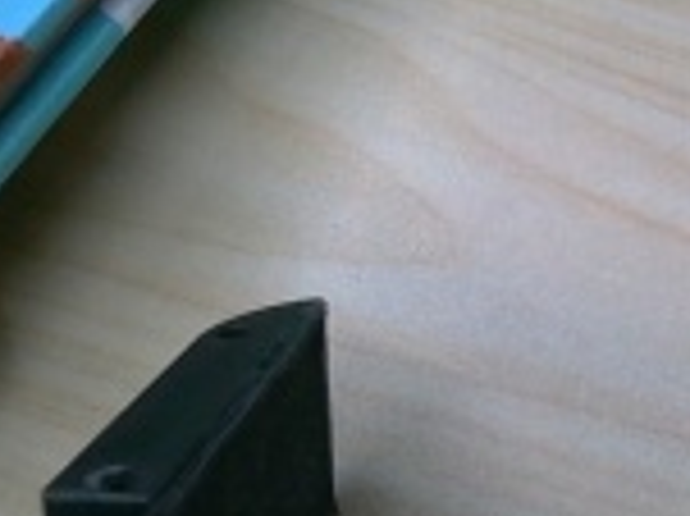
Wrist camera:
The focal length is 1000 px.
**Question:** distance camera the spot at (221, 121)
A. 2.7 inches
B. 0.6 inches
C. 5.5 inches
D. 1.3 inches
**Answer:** C

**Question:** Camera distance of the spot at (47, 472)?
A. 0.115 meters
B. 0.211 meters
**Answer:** A

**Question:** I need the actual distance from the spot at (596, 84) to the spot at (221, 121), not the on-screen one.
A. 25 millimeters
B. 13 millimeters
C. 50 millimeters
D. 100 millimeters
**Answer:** C

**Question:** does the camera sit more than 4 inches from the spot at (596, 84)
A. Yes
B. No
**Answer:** A

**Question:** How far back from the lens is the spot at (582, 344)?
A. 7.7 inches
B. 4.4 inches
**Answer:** B

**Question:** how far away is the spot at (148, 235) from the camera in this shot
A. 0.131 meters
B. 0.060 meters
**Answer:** A

